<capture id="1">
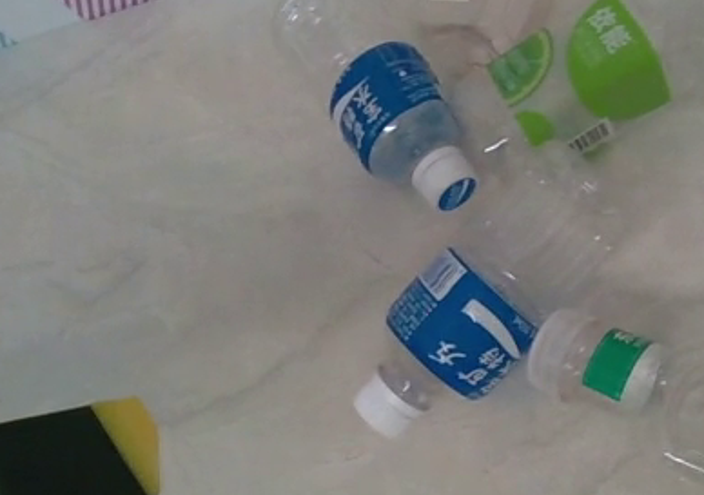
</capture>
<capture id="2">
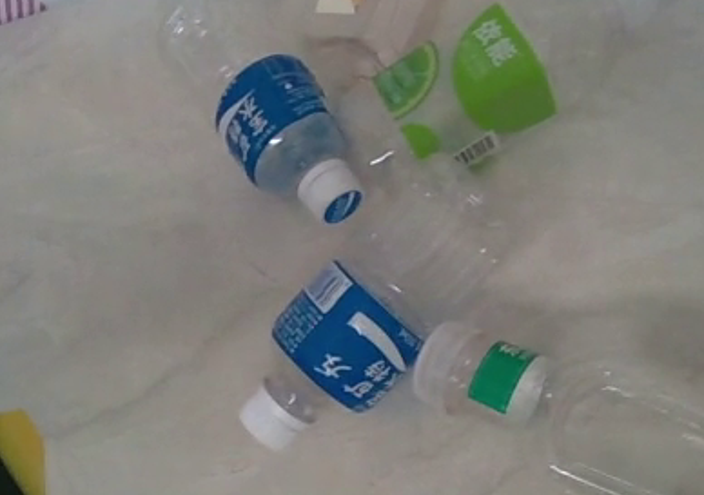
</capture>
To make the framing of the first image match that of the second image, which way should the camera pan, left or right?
Right
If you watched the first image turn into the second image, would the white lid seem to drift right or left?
Left
